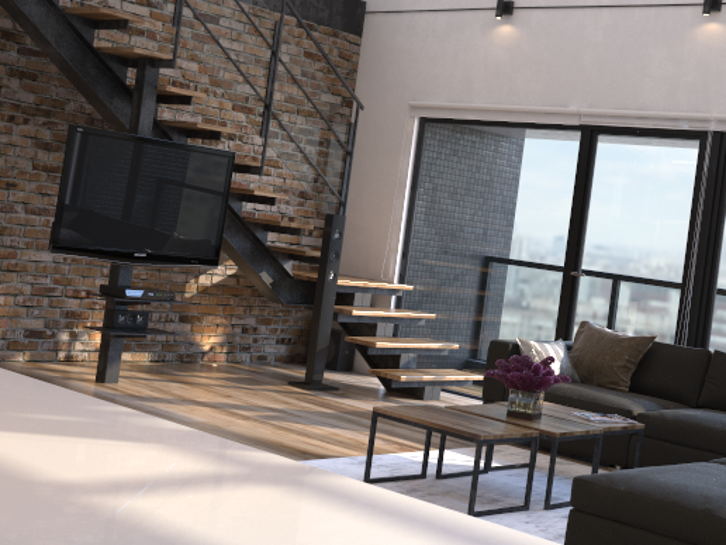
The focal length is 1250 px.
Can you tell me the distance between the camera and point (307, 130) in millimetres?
8507

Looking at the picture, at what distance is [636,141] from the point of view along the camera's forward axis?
8312mm

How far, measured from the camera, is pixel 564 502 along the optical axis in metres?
5.69

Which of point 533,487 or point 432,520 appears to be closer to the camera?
point 432,520

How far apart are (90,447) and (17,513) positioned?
20.3 inches

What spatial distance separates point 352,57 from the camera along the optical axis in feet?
33.0

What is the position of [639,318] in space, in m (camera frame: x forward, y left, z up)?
(8.22, -1.84, -0.31)

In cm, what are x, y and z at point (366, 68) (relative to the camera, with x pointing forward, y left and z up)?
(1004, -3, 164)

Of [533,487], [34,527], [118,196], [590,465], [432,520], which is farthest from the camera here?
[118,196]

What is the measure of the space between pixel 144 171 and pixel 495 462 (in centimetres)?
278

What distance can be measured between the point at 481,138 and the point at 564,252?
117cm

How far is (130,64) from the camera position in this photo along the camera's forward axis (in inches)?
312

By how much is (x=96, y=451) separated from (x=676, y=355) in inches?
220

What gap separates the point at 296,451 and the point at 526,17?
4069 mm

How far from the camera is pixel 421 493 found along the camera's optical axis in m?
5.63

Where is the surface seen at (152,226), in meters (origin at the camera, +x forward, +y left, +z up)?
(7.74, 1.27, 0.29)

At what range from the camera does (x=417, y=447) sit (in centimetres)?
684

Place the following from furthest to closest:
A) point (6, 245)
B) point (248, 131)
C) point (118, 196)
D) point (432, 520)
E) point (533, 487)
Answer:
1. point (248, 131)
2. point (6, 245)
3. point (118, 196)
4. point (533, 487)
5. point (432, 520)

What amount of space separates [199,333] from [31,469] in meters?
7.22

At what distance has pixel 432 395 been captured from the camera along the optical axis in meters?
8.77

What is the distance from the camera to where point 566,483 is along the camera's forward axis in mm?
6235

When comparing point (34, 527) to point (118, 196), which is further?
point (118, 196)

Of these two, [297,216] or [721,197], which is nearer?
[721,197]
